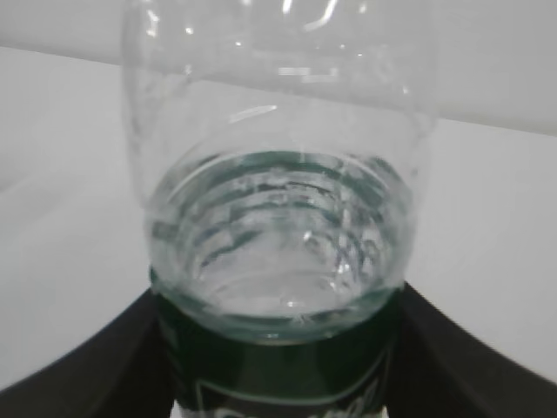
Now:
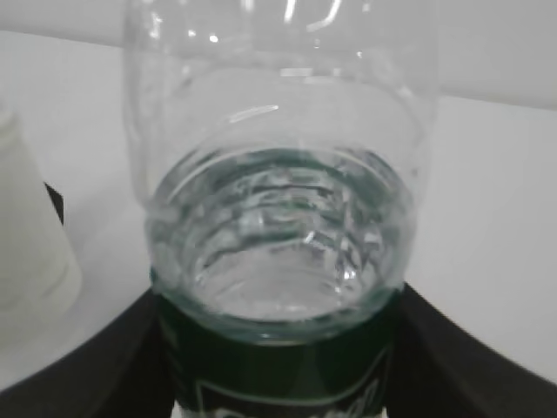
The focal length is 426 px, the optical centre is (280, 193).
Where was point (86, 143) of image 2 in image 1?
[72, 175]
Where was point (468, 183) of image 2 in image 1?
[497, 228]
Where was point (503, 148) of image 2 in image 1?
[534, 186]
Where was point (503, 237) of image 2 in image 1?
[542, 299]
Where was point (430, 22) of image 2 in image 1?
[448, 44]
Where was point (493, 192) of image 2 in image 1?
[526, 241]
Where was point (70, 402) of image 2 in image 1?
on the gripper
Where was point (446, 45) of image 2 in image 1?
[465, 69]
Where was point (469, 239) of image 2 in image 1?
[503, 301]
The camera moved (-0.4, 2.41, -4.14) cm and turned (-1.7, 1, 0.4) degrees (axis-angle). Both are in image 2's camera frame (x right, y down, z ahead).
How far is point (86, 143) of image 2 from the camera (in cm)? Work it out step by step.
Same point in image 1: (72, 175)
Lens distortion: small
Corrected for the turn = (72, 175) rotated by (1.7, -1, -0.4) degrees = (62, 164)
Shift in x = 62 − 86 = -24 px
Pixels from centre = 62 − 280 = -218 px
Depth = (focal length × move right − pixels from centre × move ahead) ÷ shift = (426 × (-0.4) − (-218) × (-4.14)) ÷ (-24) = (-170.4 − 902.52) ÷ (-24) = -1072.92 ÷ (-24) = 44.7 cm
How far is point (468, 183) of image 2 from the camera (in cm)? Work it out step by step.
Same point in image 1: (497, 228)
Lens distortion: small
Corrected for the turn = (497, 228) rotated by (1.7, -1, -0.4) degrees = (488, 214)
Shift in y = 214 − 183 = 31 px
Pixels from centre = 214 − 193 = 21 px
Depth = (focal length × move down − pixels from centre × move ahead) ÷ shift = (426 × 2.41 − 21 × (-4.14)) ÷ 31 = (1026.66 − (-86.94)) ÷ 31 = 1113.6 ÷ 31 = 35.9 cm
